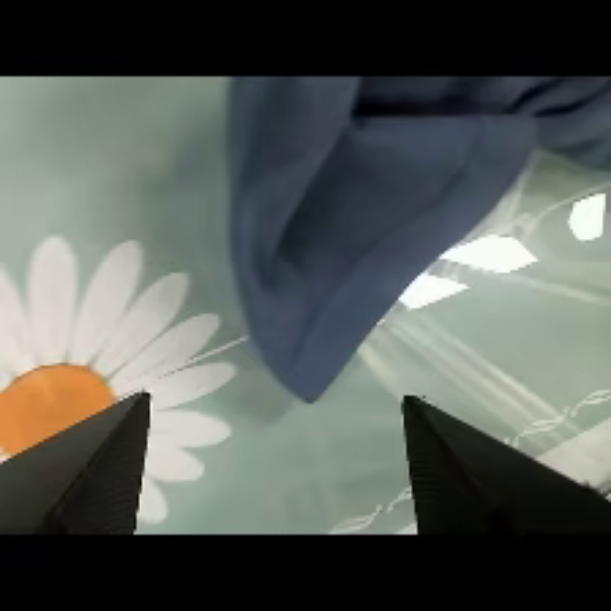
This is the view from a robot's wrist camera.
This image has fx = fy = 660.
point column 197, row 306 or point column 298, row 132 nearer to camera
Point column 298, row 132.
Checking: how far is point column 279, row 216 from my camera right now (cm)? Round it.
18 cm.
How far does point column 205, row 309 sit from point column 53, row 475 (cm)? Round it.
14 cm.
What depth does the camera see point column 249, row 285 at (cm)? Round it.
20 cm.
Is point column 205, row 309 less than 9 cm from the camera?
No.
